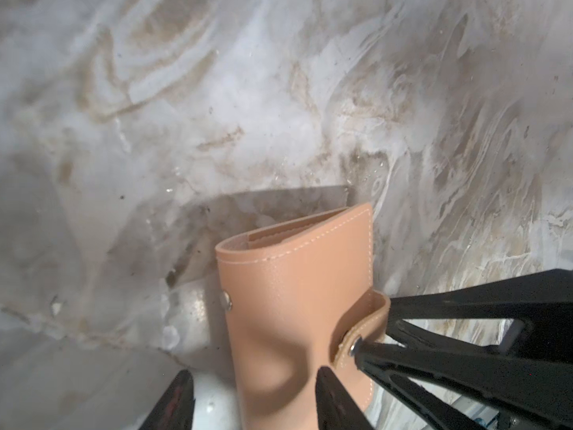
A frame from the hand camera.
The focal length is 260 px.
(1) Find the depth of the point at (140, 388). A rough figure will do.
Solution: 8 cm
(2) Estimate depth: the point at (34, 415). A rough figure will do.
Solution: 7 cm
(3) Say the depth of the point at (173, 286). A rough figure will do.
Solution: 9 cm
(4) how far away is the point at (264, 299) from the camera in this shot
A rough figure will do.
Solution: 8 cm
